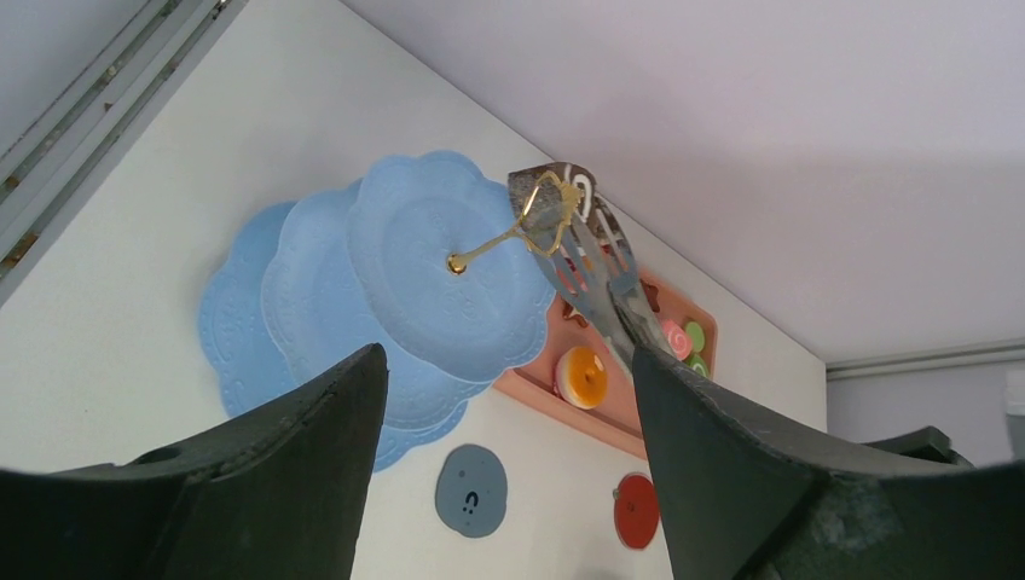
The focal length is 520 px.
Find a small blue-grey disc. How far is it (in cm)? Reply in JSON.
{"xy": [472, 494], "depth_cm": 52.3}
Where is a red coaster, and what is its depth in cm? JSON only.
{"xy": [635, 494], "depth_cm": 64.8}
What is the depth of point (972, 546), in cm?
4.4
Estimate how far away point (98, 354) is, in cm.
38.2
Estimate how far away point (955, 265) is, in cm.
69.6
